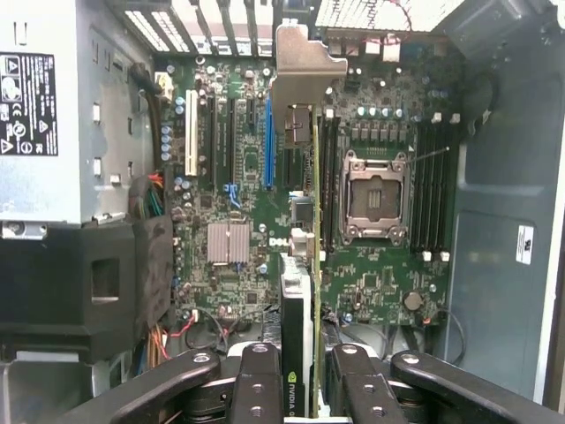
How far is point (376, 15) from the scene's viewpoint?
0.301m

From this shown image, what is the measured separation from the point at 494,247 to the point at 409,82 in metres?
0.190

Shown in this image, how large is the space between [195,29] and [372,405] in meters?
0.317

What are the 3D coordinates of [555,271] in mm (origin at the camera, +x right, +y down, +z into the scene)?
(192, 39, 241)

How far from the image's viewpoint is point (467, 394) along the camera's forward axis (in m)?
0.083

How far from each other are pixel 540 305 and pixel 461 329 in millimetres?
125

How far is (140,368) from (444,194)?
0.357 meters

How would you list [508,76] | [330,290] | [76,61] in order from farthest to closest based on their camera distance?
1. [330,290]
2. [508,76]
3. [76,61]

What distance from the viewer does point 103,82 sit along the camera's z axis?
0.846ft

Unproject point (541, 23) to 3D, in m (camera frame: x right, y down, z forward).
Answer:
(0.184, -0.136, 0.244)

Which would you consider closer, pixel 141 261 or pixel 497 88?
pixel 141 261

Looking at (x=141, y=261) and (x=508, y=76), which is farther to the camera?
(x=508, y=76)

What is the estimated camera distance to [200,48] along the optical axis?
0.340m

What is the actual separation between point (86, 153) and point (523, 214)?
0.336 metres

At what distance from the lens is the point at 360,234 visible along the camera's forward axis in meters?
0.381

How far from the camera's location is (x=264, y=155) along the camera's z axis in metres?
0.370

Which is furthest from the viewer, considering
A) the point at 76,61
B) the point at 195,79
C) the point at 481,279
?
the point at 195,79

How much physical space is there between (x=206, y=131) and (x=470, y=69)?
0.279 metres

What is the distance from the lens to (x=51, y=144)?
0.224 metres

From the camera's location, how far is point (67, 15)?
0.217 meters

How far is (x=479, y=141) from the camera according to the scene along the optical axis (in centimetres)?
34.6

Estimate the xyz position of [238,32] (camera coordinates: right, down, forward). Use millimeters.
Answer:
(-38, -160, 301)

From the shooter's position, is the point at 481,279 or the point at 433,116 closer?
the point at 481,279
